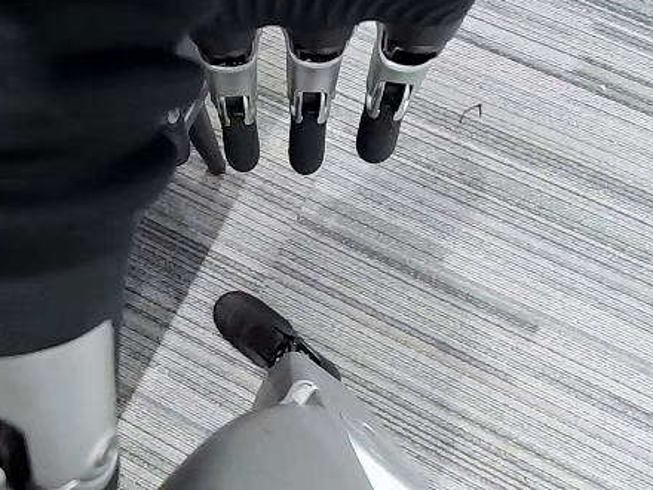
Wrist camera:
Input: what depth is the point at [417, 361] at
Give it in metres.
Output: 0.570 metres
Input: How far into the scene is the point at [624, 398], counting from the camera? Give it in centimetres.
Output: 57.2 centimetres
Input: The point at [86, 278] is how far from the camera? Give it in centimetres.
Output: 6.3 centimetres
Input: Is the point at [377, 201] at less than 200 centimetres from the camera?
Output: Yes
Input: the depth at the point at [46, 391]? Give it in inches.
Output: 2.7 inches
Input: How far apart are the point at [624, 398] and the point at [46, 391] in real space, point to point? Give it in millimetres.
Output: 651 millimetres
